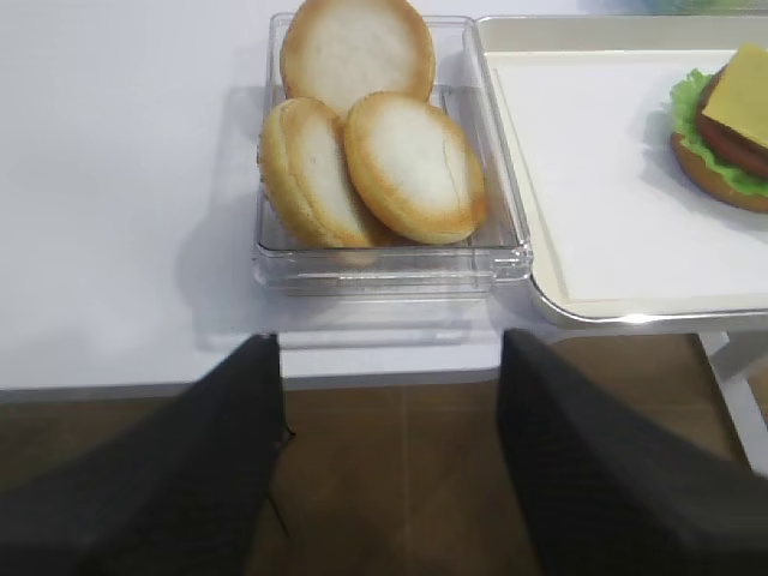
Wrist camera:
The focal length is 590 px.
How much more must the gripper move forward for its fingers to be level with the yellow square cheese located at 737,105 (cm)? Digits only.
26.4

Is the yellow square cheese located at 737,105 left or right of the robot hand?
right

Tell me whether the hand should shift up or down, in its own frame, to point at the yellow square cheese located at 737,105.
up

